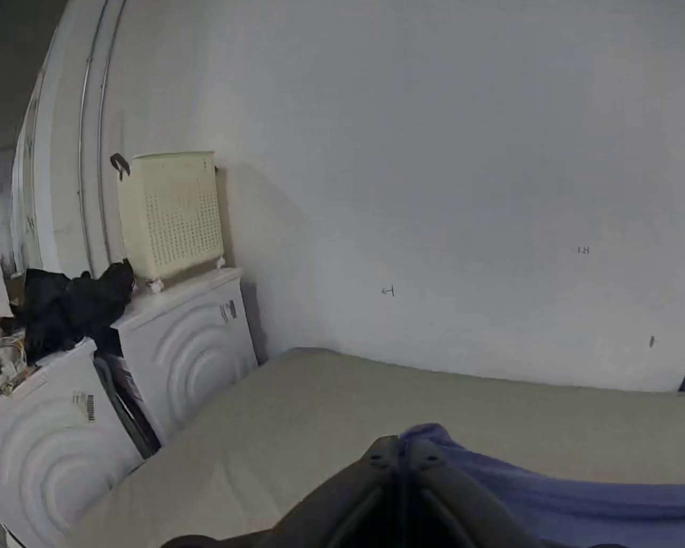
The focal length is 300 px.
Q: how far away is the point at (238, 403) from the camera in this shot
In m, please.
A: ~0.885 m.
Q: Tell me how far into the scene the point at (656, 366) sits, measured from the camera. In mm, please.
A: ~615 mm.
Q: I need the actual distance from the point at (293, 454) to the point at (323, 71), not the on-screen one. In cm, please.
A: ~120.4 cm.
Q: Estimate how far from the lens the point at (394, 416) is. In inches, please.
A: ~30.5 in.
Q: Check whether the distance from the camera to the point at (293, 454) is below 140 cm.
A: Yes.
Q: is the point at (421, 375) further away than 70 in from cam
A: No.
